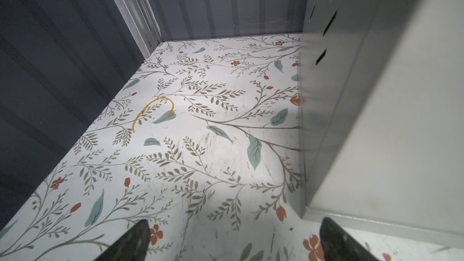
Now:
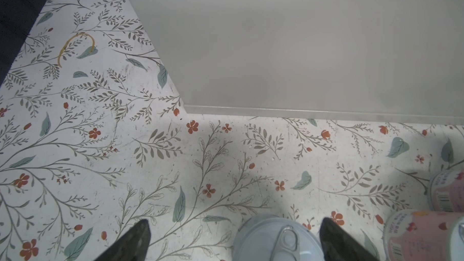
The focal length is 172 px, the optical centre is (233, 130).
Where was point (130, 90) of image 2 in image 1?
[210, 168]
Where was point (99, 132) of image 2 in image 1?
[161, 234]
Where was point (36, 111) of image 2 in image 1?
[93, 185]
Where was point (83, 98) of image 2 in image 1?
[150, 174]
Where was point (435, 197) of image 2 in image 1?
out of view
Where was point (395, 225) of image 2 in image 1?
out of view
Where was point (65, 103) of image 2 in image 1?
[127, 179]
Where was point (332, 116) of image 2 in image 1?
out of view
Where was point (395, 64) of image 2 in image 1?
out of view
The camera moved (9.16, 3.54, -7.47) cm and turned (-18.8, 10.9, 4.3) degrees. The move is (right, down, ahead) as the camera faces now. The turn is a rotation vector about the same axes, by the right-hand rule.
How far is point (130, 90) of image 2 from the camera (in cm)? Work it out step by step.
In image 1: (210, 168)
Lens distortion: small
Without the rotation = (210, 168) rotated by (18.8, -10.9, -4.3) degrees = (177, 114)
Parallax in x = 177 − 130 = 47 px
Pixels from centre = 177 − 233 = -56 px
Depth = (focal length × move right − pixels from centre × move ahead) / parallax = (172 × 9.16 − (-56) × (-7.47)) / 47 = (1575.52 − 418.32) / 47 = 1157.2 / 47 = 24.6 cm
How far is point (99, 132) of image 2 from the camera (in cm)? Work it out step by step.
In image 1: (161, 234)
Lens distortion: small, but non-square pixels can throw off triangulation
Depth ≈ 22.5 cm
